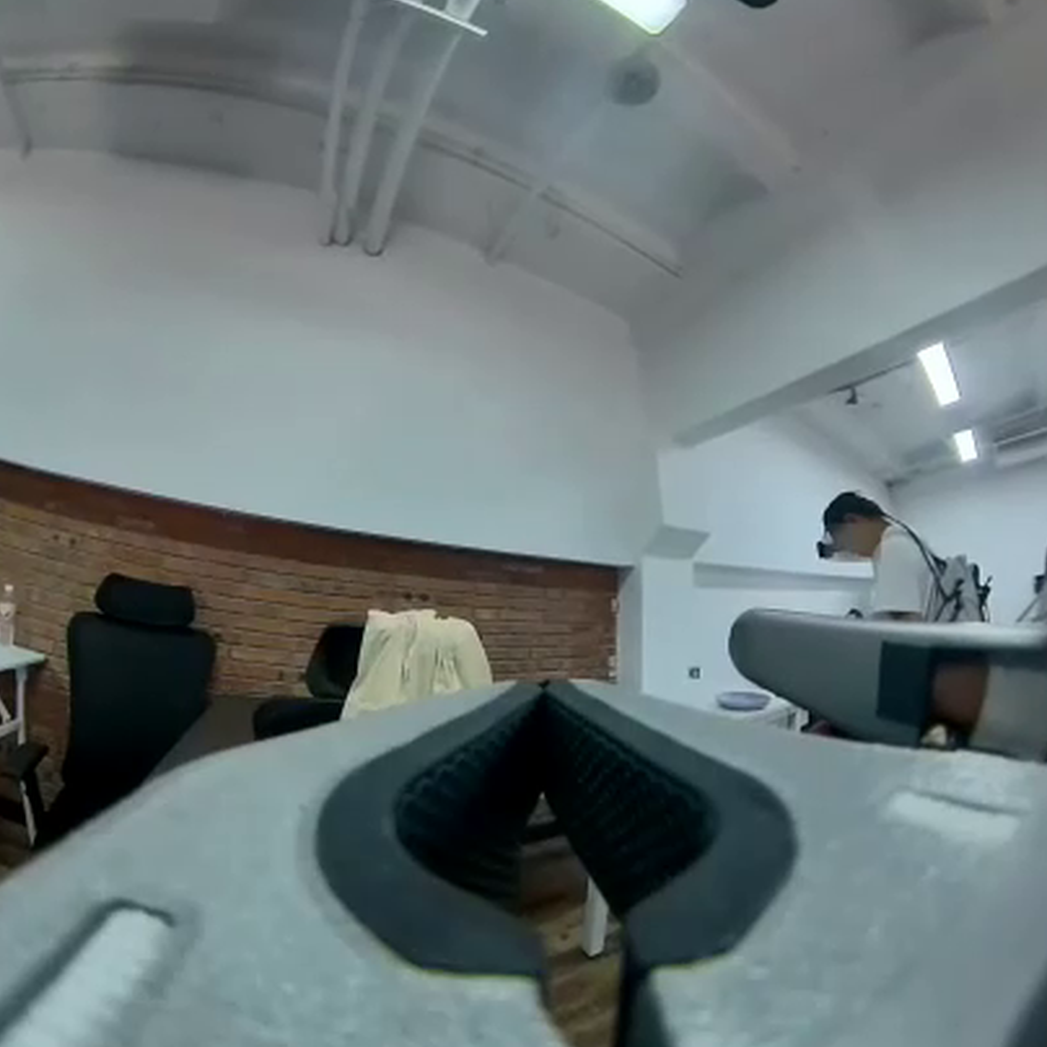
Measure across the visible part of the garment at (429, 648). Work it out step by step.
Physical span ≈ 20.7 cm
Edge pixels: (357, 666), (476, 637)
Span in the image = √((476 - 357)² + (666 - 637)²) = 122 px
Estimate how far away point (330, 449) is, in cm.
142.8
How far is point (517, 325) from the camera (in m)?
2.03
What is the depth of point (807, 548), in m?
3.14
